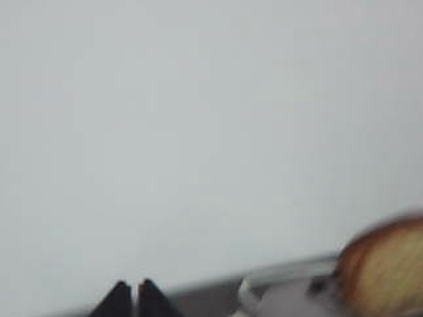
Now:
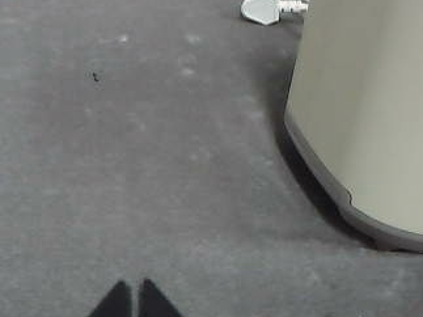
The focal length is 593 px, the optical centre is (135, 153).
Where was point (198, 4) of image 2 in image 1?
out of view
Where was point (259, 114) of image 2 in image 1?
out of view
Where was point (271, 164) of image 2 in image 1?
out of view
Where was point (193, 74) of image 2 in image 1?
out of view
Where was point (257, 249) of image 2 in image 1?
out of view
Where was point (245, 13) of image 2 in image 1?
out of view
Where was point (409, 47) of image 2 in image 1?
out of view
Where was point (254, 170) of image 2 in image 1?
out of view
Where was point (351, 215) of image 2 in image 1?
out of view
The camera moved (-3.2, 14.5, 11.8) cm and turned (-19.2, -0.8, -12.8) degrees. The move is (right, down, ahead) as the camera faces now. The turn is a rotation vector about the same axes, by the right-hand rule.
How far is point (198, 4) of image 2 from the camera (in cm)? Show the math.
Same point in image 1: out of view, so can't triangulate
Depth by eye ≈ 64.0 cm
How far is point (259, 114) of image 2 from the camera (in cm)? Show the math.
Same point in image 1: out of view, so can't triangulate
Depth by eye ≈ 44.0 cm
